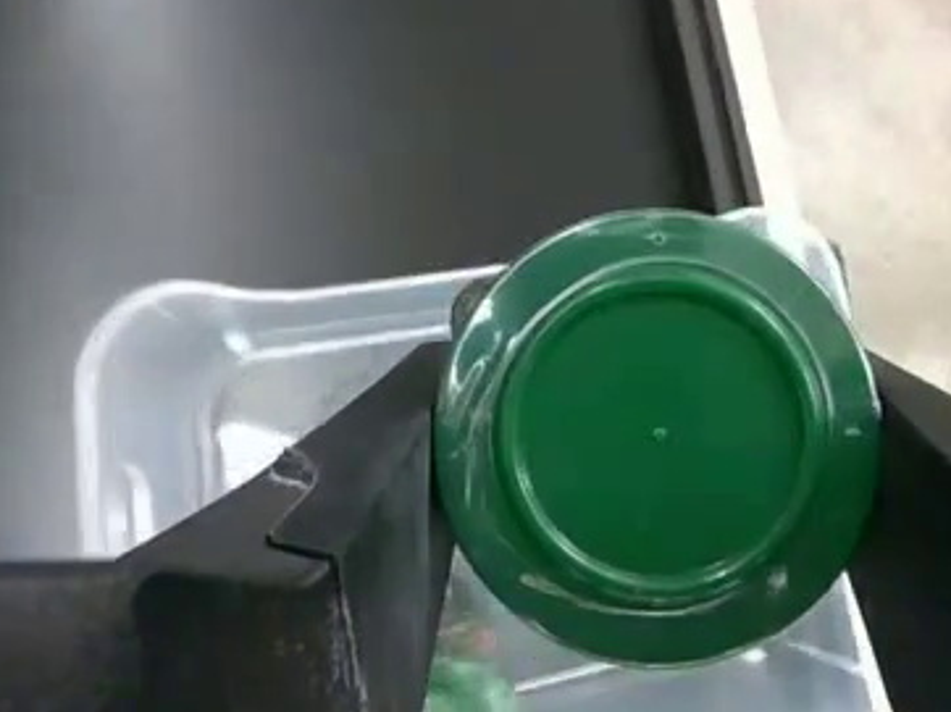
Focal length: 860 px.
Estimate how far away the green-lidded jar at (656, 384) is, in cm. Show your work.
Actual span ≈ 4.4 cm
Edges: (656, 211), (656, 663)
Apparent span = 663 − 211 = 452 px
Distance from the camera = focal length × actual span / apparent span = 860 × 4.4 / 452 = 8.4 cm
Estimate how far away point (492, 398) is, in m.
0.09
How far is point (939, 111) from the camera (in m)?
1.41
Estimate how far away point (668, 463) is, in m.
0.08
